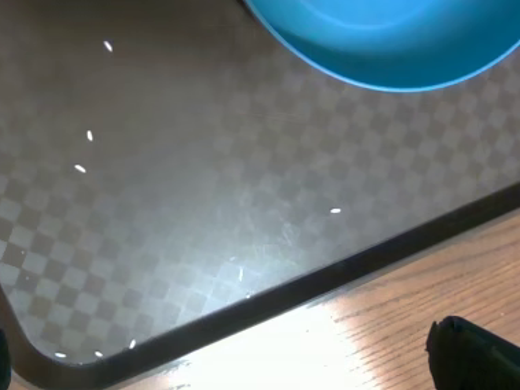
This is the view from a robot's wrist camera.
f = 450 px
Question: Whether the brown tray seen at <144, 238> is to the gripper's right.
Answer: no

Question: Could you work out the full three-part move from my fingertips to the blue plate seen at <402, 13>?
Answer: right: 116 mm, up: 47 mm, forward: 225 mm

Question: What's the forward offset of the brown tray seen at <144, 238> from the fingertips along the tool axis?
Answer: 161 mm

